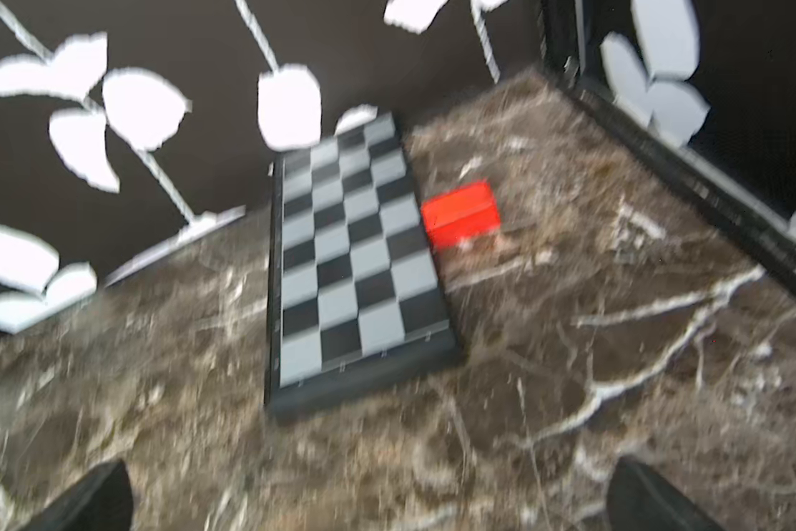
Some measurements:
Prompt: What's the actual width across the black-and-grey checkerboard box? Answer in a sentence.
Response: The breadth of the black-and-grey checkerboard box is about 14.0 centimetres.

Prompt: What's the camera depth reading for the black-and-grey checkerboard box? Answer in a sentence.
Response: Relative to the camera, the black-and-grey checkerboard box sits at a depth of 35.1 centimetres.

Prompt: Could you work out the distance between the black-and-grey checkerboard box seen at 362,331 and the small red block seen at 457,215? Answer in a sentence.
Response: The vector from the black-and-grey checkerboard box seen at 362,331 to the small red block seen at 457,215 has a length of 11.6 centimetres.

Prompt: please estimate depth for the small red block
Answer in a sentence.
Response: The camera is separated from the small red block by 39.0 centimetres.

